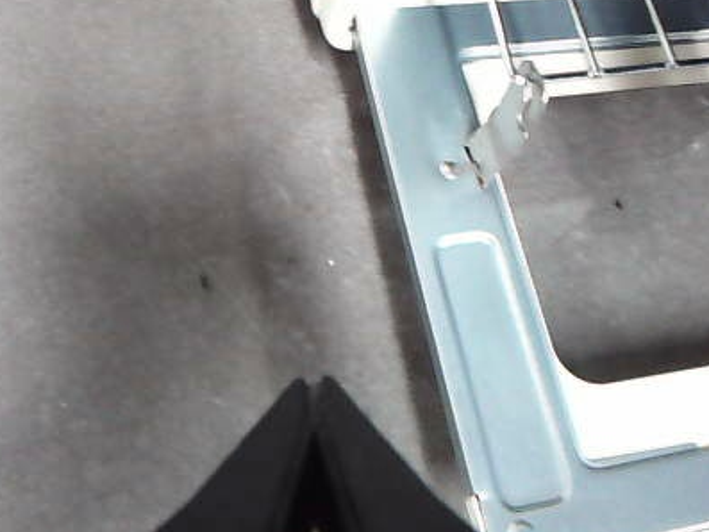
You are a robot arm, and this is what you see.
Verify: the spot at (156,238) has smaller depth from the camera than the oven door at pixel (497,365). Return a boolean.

false

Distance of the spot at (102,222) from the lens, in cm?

25.0 centimetres

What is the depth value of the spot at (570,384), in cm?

21.9 centimetres

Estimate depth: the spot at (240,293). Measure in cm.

25.2 centimetres

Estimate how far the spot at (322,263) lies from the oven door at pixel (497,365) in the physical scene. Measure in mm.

70 millimetres

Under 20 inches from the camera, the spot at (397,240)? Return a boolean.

true

